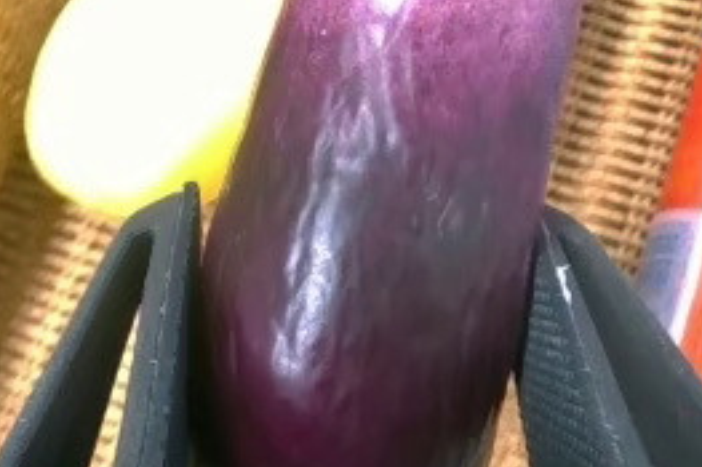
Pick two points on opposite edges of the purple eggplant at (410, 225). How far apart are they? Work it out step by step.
Physical span ~ 3.8 cm
Edge pixels: (226, 191), (533, 249)
Apparent span = sqrt((533 - 226)**2 + (249 - 191)**2) = 312 px
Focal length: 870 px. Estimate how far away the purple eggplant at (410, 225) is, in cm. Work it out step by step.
Distance from the camera = focal length * physical span / apparent span = 870 * 3.8 / 312 = 10.6 cm
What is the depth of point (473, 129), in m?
0.099
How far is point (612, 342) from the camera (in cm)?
9.5
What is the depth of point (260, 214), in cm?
10.3
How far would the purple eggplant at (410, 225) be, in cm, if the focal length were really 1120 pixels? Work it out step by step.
Distance from the camera = focal length * physical span / apparent span = 1120 * 3.8 / 312 = 13.6 cm
